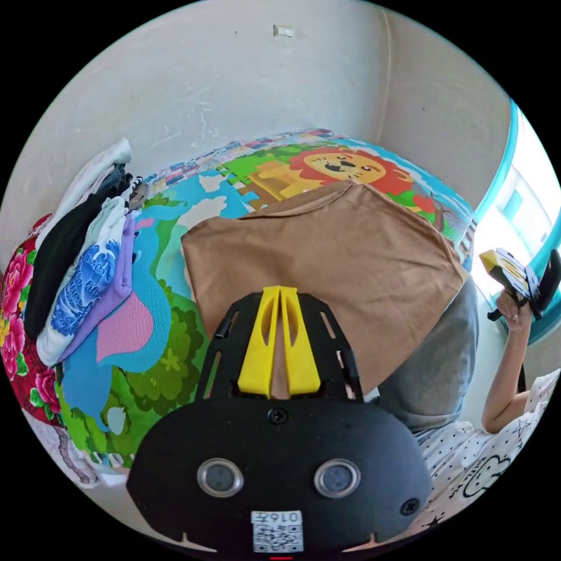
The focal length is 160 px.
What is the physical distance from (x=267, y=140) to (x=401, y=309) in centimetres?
106.8

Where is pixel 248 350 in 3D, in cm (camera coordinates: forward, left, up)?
(7.5, 1.7, -3.2)

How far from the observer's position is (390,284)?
213 millimetres

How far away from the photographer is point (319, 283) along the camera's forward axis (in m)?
0.222

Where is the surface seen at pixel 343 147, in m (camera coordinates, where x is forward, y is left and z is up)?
(0.588, -0.296, 0.660)

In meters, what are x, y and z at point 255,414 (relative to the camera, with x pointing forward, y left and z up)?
(0.045, 0.009, -0.044)

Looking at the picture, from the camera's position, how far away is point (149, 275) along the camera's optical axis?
0.285 meters

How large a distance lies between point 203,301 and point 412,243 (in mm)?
376

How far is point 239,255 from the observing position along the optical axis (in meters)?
0.256

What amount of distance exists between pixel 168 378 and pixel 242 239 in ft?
0.828

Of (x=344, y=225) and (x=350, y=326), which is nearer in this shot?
(x=350, y=326)

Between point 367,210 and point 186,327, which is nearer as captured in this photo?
point 186,327

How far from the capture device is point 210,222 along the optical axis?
0.269 metres

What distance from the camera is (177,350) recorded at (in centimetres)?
20.6

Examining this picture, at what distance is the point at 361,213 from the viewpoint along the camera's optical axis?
28.9 cm

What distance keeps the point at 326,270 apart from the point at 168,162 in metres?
1.085

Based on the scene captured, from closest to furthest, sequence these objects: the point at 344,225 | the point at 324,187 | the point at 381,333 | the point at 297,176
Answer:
the point at 381,333, the point at 344,225, the point at 324,187, the point at 297,176

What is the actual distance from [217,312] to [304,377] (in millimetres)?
182

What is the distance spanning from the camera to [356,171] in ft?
1.421

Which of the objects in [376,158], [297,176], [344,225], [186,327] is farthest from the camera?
[376,158]

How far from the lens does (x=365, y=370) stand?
0.170 metres

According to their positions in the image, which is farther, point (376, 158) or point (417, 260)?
point (376, 158)

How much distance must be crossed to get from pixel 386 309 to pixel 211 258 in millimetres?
282
